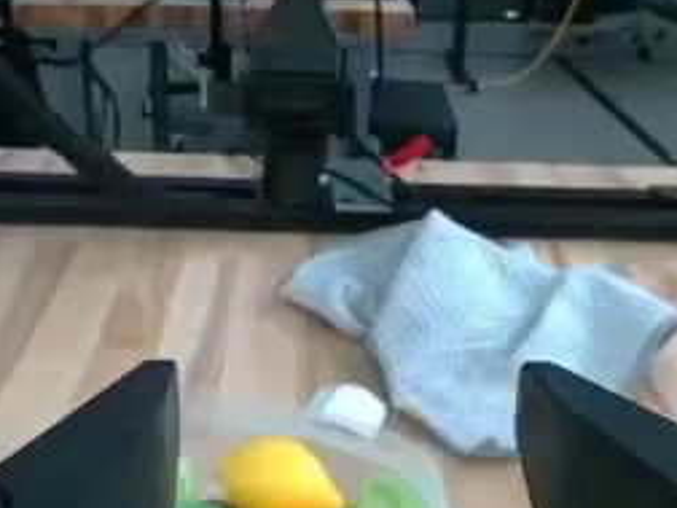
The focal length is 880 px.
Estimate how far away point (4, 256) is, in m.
0.694
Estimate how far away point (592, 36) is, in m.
4.967
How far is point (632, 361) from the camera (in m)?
0.546
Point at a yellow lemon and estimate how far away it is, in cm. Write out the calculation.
Location: (278, 485)
Endpoints: (221, 482), (331, 482)
Size in pixels = 331 − 221 = 110 px
Physical size ≈ 5.1 cm
Distance from the camera = focal length × physical size ÷ size in pixels = 880 × 5.1 ÷ 110 = 40.8 cm
